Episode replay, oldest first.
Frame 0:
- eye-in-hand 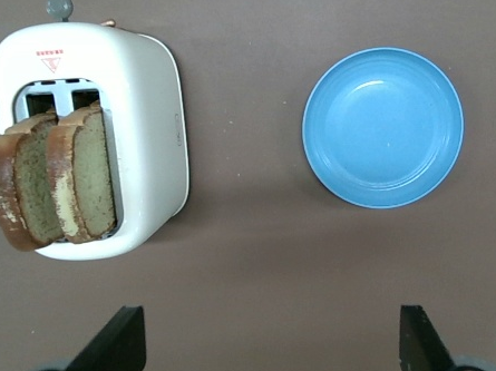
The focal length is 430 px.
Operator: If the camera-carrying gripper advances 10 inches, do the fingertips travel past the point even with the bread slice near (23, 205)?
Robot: yes
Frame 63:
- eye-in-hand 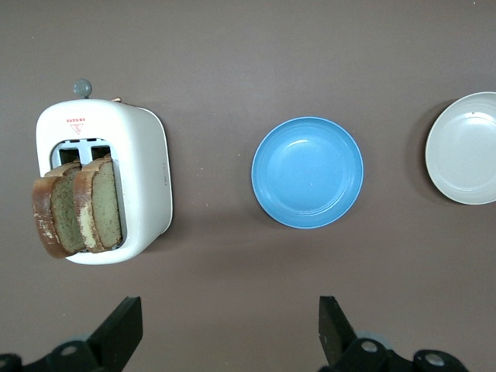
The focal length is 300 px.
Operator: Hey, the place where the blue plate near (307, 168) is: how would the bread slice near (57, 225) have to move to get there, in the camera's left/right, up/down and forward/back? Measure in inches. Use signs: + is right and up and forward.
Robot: +12.6, +3.1, +8.3
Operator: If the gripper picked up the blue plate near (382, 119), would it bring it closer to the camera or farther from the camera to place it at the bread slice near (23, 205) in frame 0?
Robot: closer
